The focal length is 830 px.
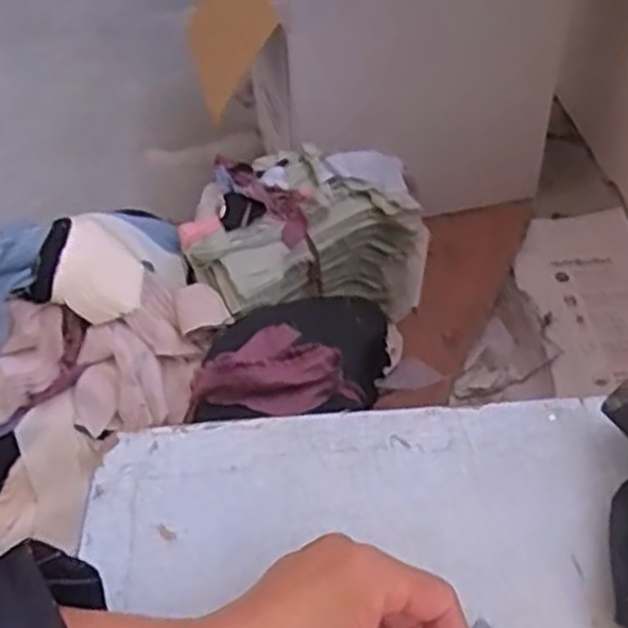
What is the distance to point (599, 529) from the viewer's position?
412mm

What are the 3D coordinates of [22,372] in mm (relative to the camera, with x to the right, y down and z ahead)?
(-330, 66, 950)

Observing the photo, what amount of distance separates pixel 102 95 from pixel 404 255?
0.887 metres

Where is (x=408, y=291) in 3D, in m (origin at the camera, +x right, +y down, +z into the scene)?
(0.127, -0.030, 1.115)

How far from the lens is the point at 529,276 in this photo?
1.199 meters

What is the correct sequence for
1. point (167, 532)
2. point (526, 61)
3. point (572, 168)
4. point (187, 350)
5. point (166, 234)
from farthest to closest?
point (572, 168) → point (526, 61) → point (166, 234) → point (187, 350) → point (167, 532)

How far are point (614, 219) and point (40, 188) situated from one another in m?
0.990

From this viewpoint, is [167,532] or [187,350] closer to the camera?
[167,532]

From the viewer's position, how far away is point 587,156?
4.661ft

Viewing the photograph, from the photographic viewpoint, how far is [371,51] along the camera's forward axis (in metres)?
1.160

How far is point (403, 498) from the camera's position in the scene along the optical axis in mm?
436

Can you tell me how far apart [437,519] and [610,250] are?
89.3 centimetres

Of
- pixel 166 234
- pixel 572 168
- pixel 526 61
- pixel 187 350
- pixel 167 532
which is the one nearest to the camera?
pixel 167 532

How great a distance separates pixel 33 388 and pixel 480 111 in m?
0.763

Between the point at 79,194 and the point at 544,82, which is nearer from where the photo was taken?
the point at 544,82

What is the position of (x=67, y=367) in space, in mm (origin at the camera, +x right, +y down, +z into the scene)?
(-281, 60, 955)

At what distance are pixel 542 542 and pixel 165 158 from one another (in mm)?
1173

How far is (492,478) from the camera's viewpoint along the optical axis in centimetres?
44.0

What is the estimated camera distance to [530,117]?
1.272 metres

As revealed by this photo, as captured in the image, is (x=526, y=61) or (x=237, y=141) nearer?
(x=526, y=61)

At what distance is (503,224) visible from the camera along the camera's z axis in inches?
50.43

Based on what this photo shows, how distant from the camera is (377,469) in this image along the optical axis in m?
0.451

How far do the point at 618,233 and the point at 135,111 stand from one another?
87.0 cm
